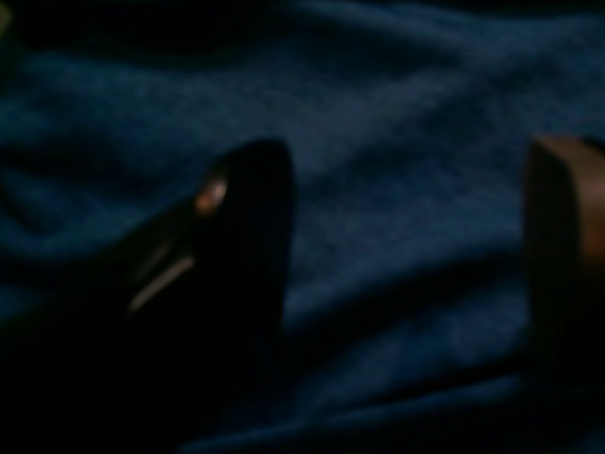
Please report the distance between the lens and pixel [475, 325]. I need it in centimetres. Looks like 13.8cm.
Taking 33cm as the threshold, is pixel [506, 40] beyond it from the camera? no
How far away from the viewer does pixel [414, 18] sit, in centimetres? Approximately 15.7cm.
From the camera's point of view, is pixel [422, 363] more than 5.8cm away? yes
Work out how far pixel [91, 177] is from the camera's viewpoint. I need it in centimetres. Around 19.5cm.
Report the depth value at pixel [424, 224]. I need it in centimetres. About 15.0cm from the camera.
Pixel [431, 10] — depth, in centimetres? Roughly 15.7cm from the viewpoint.
